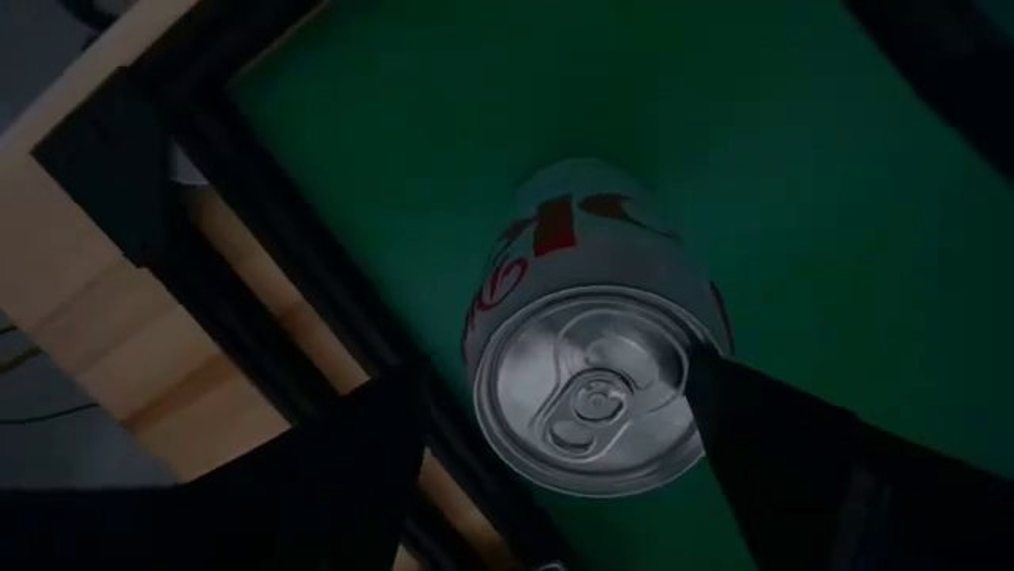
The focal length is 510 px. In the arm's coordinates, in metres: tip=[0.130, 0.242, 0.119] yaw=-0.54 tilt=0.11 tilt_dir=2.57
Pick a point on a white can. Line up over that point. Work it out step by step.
White can: pixel (596, 303)
Spot straight below the gripper: (558, 380)
Offset right in the image ≈ 0.007 m
Offset up in the image ≈ 0.018 m
Image right, in the arm's axes = (cos(yaw), sin(yaw)) = (cos(-0.54), sin(-0.54)) = (0.858, -0.514)
Image up, in the arm's axes = (-sin(yaw), cos(yaw)) = (0.514, 0.858)
Move = offset right * image right + offset up * image up = 0.007 * (0.858, -0.514) + 0.018 * (0.514, 0.858) = (0.015, 0.012) m
Target = tip + move = (0.130, 0.242) + (0.015, 0.012) = (0.145, 0.254) m
Distance to move = sqrt(0.015^2 + 0.012^2) = 0.019 m
Lined up before the move (within 0.02 m)? 0.019 < 0.02, so yes
